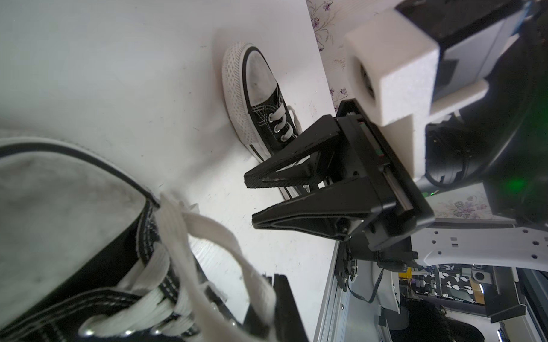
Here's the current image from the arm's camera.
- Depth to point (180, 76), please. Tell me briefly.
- Its depth is about 169 millimetres.
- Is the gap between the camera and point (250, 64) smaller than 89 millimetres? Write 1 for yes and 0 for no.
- 0
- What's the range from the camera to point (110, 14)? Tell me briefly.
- 131 millimetres or so.
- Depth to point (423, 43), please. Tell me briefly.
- Close to 70 millimetres.
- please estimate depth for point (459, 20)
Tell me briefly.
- 68 millimetres or so.
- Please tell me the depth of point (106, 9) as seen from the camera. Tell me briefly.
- 129 millimetres, roughly.
